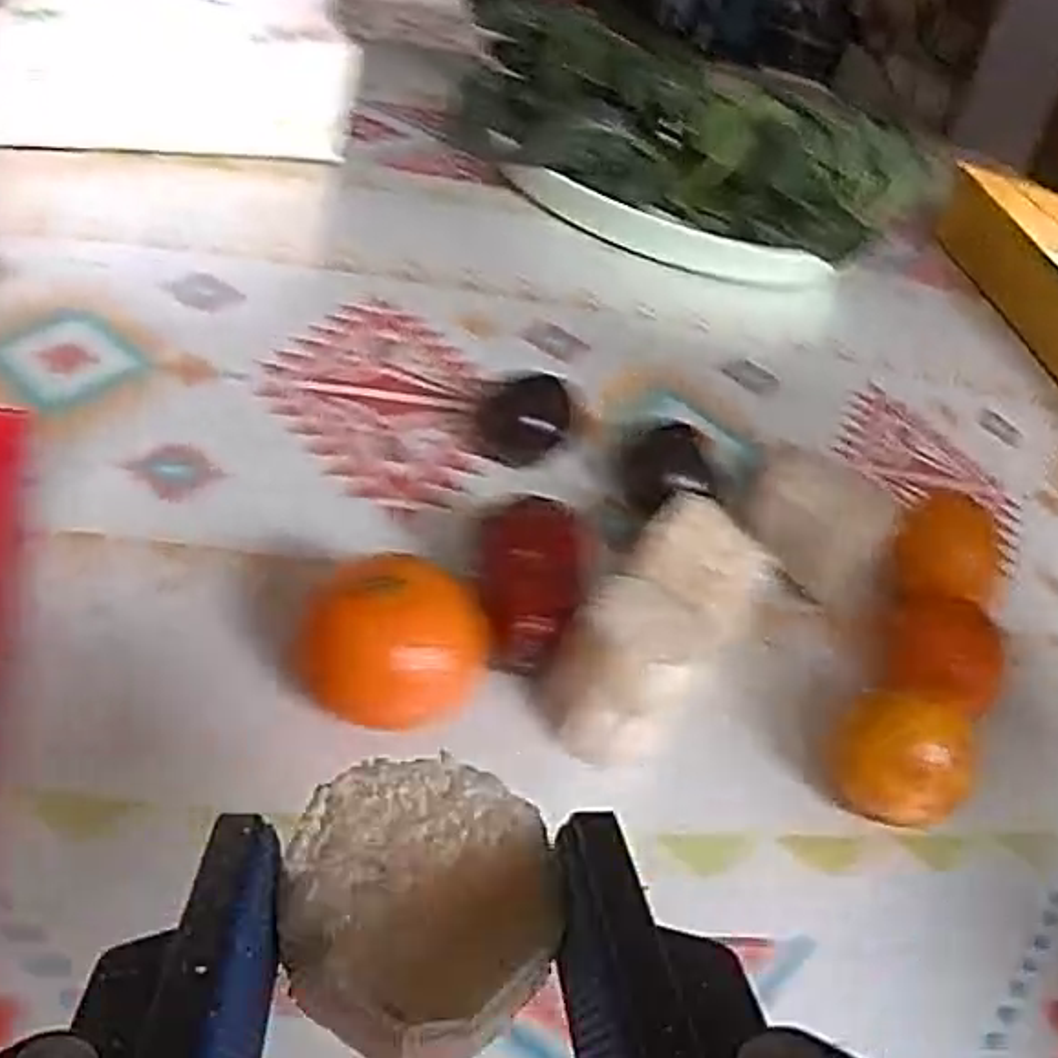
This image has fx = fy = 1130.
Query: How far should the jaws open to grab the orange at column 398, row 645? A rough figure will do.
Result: 4 cm
